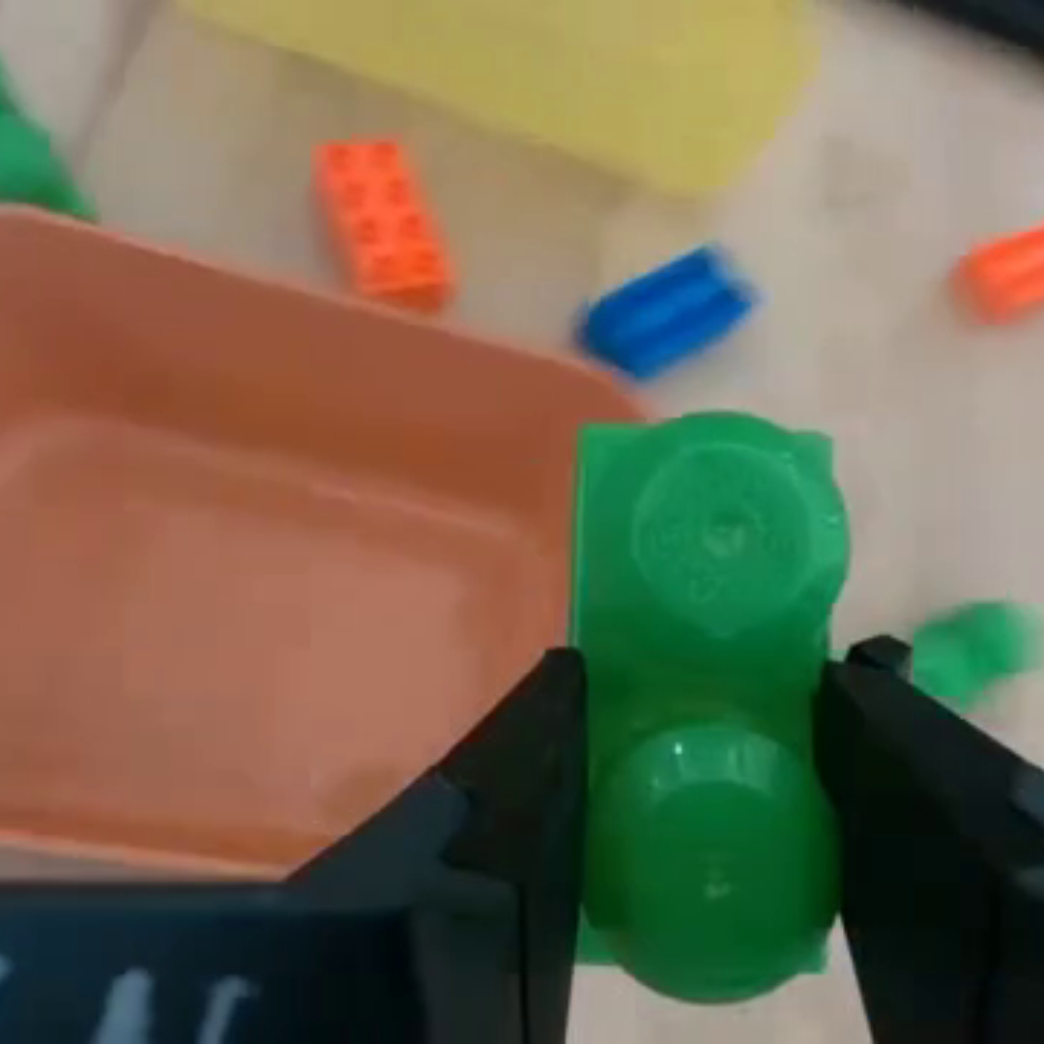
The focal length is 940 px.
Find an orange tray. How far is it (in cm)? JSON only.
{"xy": [120, 581], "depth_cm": 26.5}
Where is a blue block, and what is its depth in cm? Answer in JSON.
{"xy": [677, 308], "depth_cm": 34.1}
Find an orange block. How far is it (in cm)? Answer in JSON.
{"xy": [387, 230], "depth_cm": 31.7}
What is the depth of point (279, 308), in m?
0.238
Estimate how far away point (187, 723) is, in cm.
25.6
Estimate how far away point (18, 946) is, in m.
0.035
